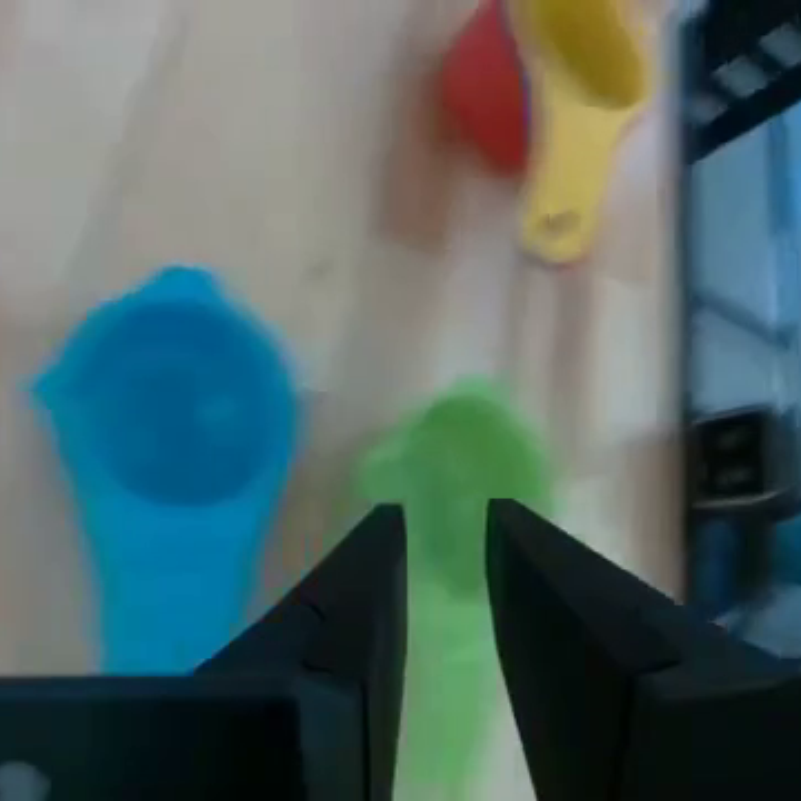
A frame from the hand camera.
<question>Which of the image's two halves, right or left, should you print if you want the light blue cup out of the print?</question>
<answer>Right.</answer>
<question>From the wrist camera's view, which side of the light blue cup faces away from the gripper: right or left?</question>
<answer>Left.</answer>
